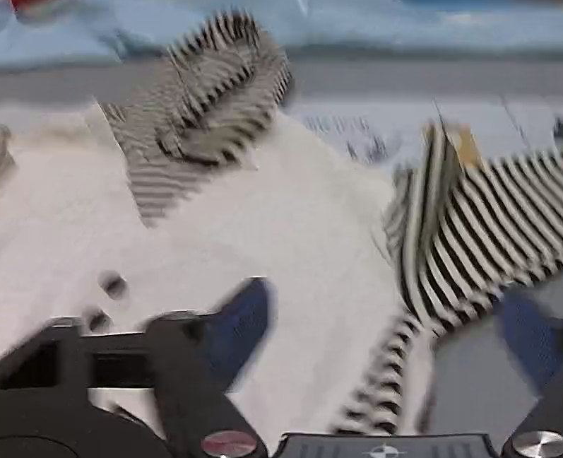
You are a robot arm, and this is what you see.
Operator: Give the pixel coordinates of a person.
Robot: The camera can't see the person from here.
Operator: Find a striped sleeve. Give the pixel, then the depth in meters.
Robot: (533, 203), 0.485 meters
